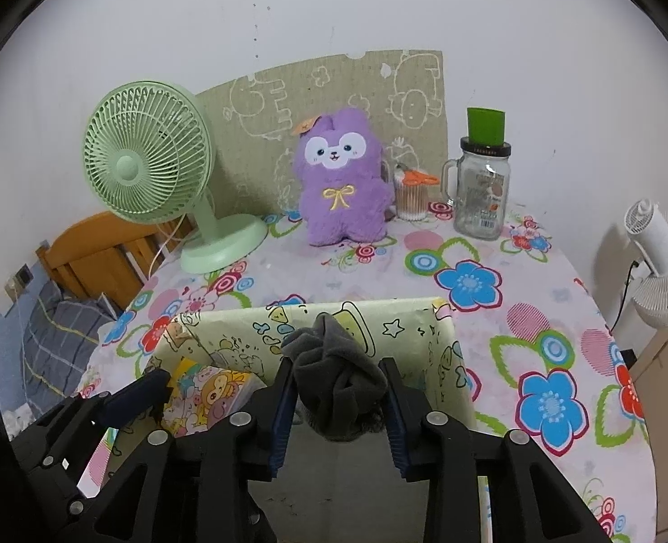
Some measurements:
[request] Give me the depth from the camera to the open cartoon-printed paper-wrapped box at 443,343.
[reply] 13.7 centimetres.
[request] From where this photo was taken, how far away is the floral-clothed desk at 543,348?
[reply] 20.9 centimetres.
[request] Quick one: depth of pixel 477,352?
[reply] 22.6 centimetres.
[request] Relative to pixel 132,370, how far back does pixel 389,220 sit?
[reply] 17.2 centimetres.
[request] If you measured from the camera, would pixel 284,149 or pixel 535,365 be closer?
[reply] Pixel 535,365.
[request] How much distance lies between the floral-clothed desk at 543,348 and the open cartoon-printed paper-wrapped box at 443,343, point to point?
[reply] 16.7 centimetres.
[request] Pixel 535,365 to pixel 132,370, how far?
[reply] 45.7 centimetres.
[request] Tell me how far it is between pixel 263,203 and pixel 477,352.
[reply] 47.0 centimetres.
